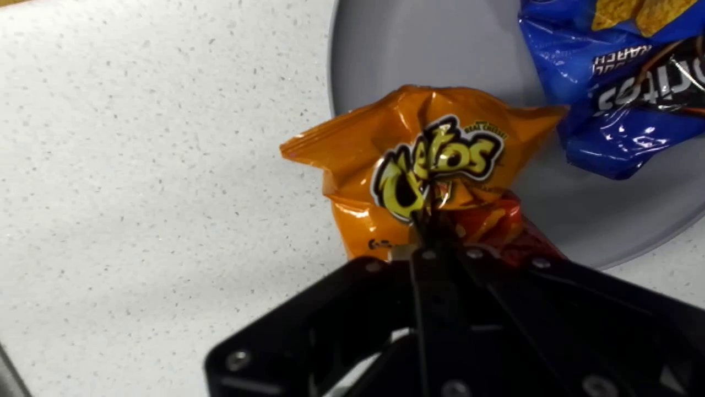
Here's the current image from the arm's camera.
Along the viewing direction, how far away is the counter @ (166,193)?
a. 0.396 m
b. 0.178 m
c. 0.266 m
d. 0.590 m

c. 0.266 m

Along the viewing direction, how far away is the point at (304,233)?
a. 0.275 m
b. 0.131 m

a. 0.275 m

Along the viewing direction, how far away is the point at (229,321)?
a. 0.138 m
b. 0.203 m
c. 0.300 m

c. 0.300 m

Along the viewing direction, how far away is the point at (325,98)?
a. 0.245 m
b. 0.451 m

a. 0.245 m

